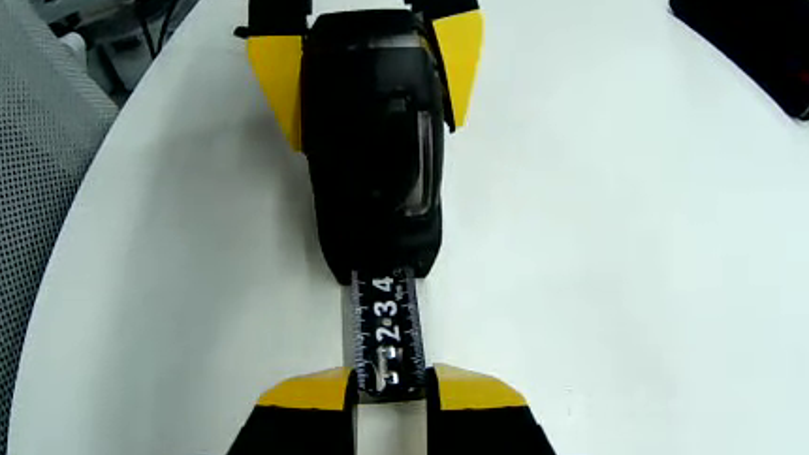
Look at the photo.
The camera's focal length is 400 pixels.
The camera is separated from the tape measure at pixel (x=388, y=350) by 12 cm.
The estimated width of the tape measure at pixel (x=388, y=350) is 2 cm.
